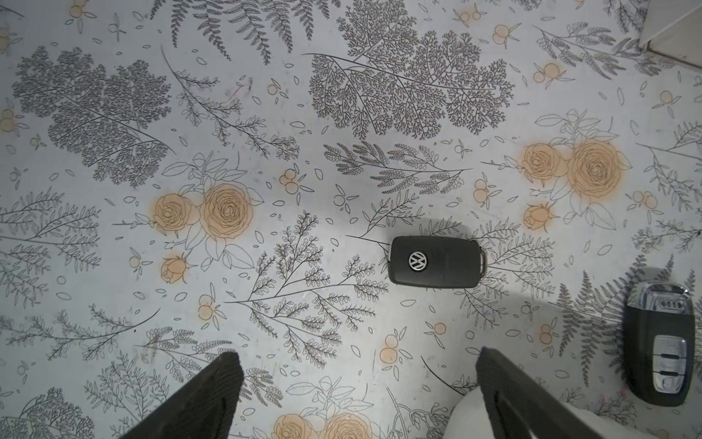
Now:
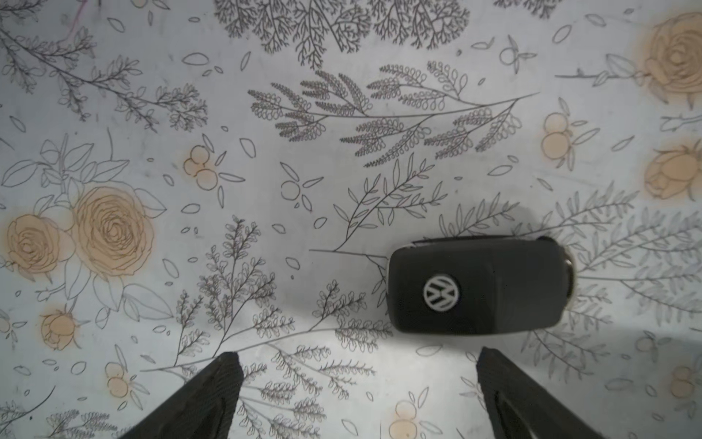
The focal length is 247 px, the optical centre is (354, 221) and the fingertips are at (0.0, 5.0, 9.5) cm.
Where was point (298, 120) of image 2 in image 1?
[349, 164]
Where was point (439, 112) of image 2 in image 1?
[423, 170]
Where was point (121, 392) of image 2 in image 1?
[206, 316]
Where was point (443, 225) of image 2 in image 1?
[421, 230]
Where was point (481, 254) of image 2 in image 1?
[439, 241]
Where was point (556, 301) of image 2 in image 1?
[476, 271]
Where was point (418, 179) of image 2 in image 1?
[409, 203]
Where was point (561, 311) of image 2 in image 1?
[480, 282]
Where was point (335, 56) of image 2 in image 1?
[373, 135]
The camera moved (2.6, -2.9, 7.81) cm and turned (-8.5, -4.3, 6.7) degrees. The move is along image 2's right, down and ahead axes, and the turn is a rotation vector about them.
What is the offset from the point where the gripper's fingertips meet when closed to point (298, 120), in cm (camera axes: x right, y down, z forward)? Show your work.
In image 1: (349, 164)
Lens distortion: small
With the camera's turn undone = (349, 164) rotated by (8.5, 4.3, -6.7) degrees = (359, 124)
Parallax in x = 359 - 298 = 61 px
Pixels from centre = 359 - 354 = 5 px
Depth = (focal length × move right - pixels from centre × move ahead) / parallax = (247 × 2.6 - 5 × 7.81) / 61 = (642.2 - 39.05) / 61 = 603.15 / 61 = 9.9 cm
Right of the camera ≈ -2.2 cm
Down from the camera ≈ -3.8 cm
Offset = (right, down, depth) - fingertips = (-2.2, -3.8, 9.9) - (0.0, 5.0, 9.5) = (-2.2, -8.8, 0.4) cm
Between the fingers? no
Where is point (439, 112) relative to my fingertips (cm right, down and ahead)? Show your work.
In image 1: (423, 170)
Lens distortion: small
With the camera's turn undone = (423, 170) rotated by (8.5, 4.3, -6.7) degrees = (438, 119)
Parallax in y = 119 - 112 = 7 px, too small to triangulate
Depth by eye ≈ 9.7 cm
Right of the camera ≈ 3.3 cm
Down from the camera ≈ -4.0 cm
Offset = (right, down, depth) - fingertips = (3.3, -4.0, 9.7) - (0.0, 5.0, 9.5) = (3.3, -9.0, 0.2) cm
Between the fingers? no
